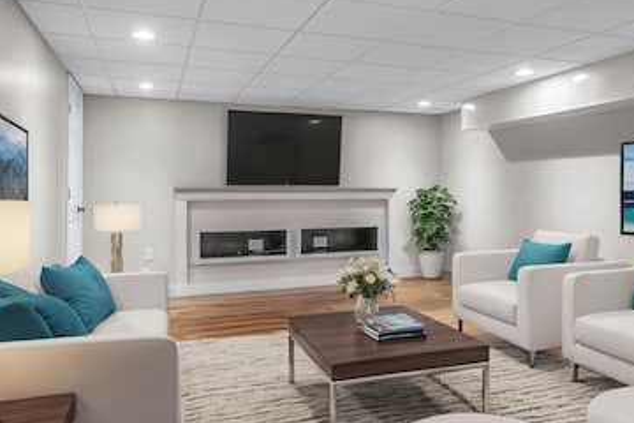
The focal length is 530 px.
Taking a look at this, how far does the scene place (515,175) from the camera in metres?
6.20

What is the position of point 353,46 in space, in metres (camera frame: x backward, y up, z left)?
(-4.21, 1.31, -0.30)

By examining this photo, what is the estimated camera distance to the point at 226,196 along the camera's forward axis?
689cm

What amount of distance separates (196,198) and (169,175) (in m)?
0.45

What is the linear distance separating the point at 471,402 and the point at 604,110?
10.7 ft

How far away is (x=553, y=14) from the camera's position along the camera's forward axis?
334cm

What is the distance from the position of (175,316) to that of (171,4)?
3.28 meters

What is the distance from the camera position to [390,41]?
13.3 ft

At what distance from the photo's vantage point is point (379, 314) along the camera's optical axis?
3.50m

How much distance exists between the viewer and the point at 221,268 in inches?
272

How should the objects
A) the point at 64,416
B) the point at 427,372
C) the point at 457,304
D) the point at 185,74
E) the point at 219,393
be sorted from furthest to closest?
the point at 185,74 > the point at 457,304 > the point at 219,393 > the point at 427,372 > the point at 64,416

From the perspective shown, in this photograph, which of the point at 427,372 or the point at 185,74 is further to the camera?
the point at 185,74

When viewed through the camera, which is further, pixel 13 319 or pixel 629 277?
pixel 629 277

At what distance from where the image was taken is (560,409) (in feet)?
9.39

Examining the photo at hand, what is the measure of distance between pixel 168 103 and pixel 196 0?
3.66 metres

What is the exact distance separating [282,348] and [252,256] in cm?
295

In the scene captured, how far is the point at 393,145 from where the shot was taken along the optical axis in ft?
25.2

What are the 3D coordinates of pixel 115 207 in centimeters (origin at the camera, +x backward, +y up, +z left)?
(-483, 4, 175)

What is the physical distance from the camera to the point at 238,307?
19.4 feet

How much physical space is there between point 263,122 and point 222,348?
11.2ft

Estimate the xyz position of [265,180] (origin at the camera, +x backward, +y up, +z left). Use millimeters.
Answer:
(-6964, 400, 651)

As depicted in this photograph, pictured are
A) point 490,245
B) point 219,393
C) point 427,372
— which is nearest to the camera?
point 427,372

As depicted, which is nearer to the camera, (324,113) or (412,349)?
(412,349)
